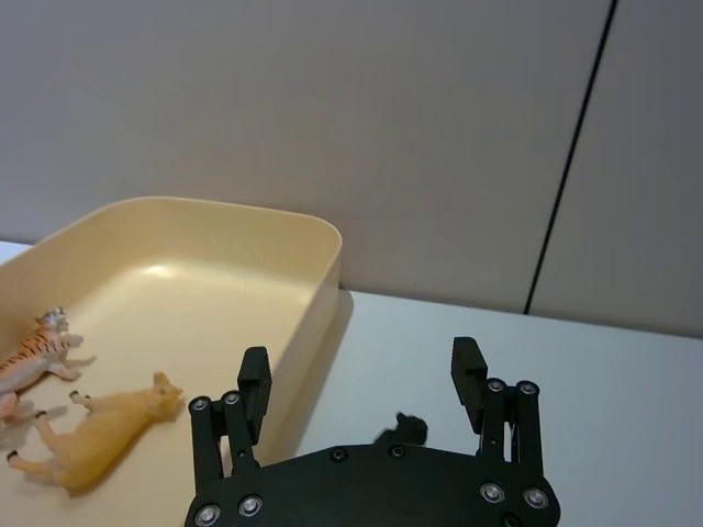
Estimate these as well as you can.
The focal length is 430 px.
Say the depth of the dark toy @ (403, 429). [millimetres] That's 259 millimetres.
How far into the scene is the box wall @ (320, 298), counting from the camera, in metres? Estimated at 0.322 metres.
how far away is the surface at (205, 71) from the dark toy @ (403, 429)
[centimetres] ~31.2 centimetres
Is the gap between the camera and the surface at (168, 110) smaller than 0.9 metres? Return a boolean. true
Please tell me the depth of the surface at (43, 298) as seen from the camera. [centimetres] Estimated at 37.1 centimetres.
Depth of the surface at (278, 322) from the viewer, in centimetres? It's roughly 39.6 centimetres from the lens.
